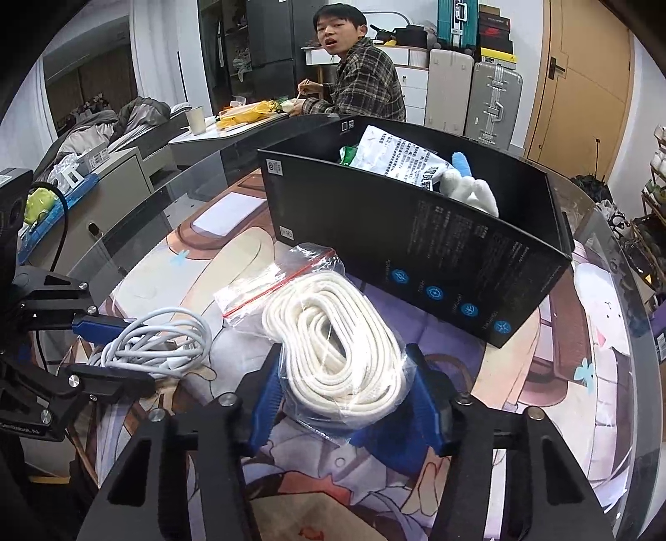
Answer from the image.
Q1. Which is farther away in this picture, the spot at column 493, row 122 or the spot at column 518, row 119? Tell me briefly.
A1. The spot at column 518, row 119, I'd say.

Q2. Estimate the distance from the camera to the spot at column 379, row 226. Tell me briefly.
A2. 12.5 centimetres or so.

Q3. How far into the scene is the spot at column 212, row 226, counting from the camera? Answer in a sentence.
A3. I'd say 20.8 centimetres.

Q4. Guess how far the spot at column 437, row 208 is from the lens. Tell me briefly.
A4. Looks like 9.9 centimetres.

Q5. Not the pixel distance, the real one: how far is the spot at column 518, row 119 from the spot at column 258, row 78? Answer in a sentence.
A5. I get 236.4 centimetres.

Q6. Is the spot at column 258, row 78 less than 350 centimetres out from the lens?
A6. yes

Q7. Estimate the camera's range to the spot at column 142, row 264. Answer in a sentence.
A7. That's 18.0 centimetres.

